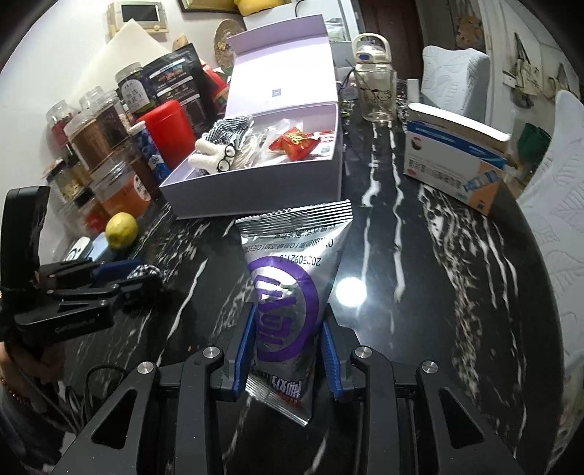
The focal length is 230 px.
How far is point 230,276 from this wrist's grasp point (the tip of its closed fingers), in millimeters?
91

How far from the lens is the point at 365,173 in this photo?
26.0 centimetres

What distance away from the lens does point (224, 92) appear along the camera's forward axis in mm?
391

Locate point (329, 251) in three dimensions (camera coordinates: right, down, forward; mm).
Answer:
(18, 1, 98)

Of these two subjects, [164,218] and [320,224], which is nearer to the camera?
[320,224]

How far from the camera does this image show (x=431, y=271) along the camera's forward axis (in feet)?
0.506

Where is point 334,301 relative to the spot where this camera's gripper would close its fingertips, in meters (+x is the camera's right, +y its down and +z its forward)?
(0.034, 0.002, 0.033)

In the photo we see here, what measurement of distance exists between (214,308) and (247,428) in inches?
4.06

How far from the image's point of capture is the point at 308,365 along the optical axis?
10.2 centimetres

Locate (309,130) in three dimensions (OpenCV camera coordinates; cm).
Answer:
(3.9, -21.2, 36.5)

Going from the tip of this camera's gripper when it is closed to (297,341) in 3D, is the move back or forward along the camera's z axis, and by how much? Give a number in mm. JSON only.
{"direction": "back", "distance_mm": 36}

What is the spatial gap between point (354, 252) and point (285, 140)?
0.603 ft

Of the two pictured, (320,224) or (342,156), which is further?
(342,156)

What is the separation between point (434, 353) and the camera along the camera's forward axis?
0.115 metres

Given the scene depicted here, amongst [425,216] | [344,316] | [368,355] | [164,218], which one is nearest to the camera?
[368,355]

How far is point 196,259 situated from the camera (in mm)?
229

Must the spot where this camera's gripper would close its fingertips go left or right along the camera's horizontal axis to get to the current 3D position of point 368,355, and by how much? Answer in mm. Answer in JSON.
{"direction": "right", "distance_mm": 29}

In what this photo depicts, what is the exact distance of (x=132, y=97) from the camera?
27.1cm

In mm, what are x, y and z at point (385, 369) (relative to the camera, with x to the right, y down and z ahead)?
(34, 42, 65)

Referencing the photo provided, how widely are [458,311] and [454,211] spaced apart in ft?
0.375

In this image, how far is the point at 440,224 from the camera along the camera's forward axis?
181 millimetres

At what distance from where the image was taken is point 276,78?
348 mm

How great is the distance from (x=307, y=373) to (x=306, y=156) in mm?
256

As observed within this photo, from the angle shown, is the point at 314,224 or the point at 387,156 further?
the point at 387,156

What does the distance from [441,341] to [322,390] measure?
0.087m

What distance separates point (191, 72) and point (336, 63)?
42.0 cm

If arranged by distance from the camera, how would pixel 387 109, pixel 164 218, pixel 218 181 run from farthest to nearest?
pixel 387 109 → pixel 164 218 → pixel 218 181
